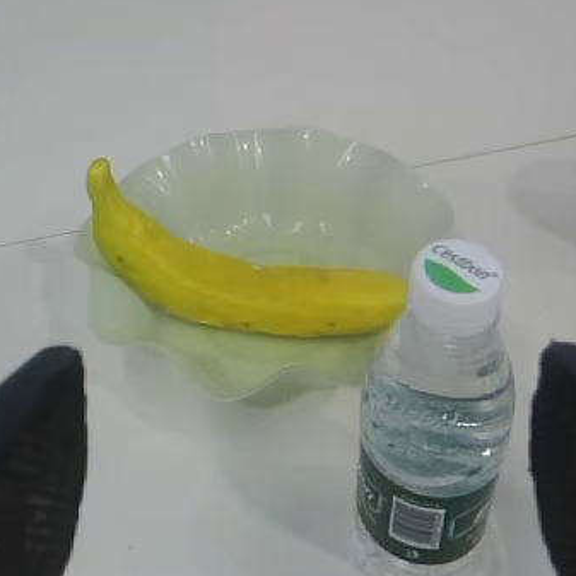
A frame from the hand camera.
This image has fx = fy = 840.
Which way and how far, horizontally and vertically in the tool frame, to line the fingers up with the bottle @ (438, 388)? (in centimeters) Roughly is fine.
5 cm right; 11 cm down.
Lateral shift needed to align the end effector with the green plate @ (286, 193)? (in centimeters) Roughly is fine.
1 cm left.
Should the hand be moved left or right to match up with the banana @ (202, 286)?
Left.
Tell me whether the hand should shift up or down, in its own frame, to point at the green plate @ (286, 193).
Down.
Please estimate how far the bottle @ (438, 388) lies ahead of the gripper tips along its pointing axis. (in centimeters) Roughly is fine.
16 cm.
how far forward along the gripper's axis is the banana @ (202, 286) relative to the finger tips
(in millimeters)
324 mm.
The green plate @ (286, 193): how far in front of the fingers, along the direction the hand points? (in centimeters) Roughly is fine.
42 cm.
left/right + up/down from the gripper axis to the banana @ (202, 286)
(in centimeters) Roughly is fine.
6 cm left; 15 cm down.
